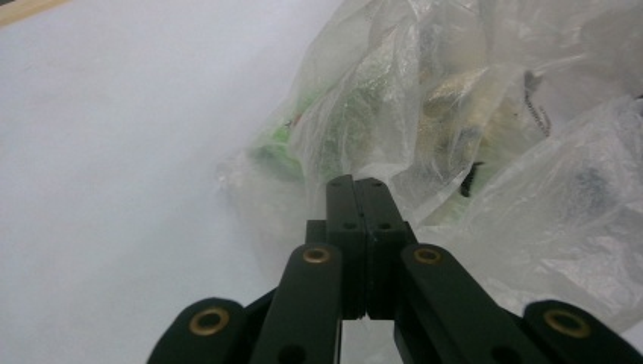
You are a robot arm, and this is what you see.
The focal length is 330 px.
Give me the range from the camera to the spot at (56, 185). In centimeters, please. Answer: I'd say 21.5cm.
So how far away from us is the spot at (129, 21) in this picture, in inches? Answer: 10.9in, roughly.
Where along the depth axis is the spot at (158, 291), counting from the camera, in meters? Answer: It's 0.193m away.
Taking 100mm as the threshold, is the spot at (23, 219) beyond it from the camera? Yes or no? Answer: Yes
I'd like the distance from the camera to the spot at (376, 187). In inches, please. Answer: Approximately 4.1in.
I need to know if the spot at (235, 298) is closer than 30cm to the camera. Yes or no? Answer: Yes
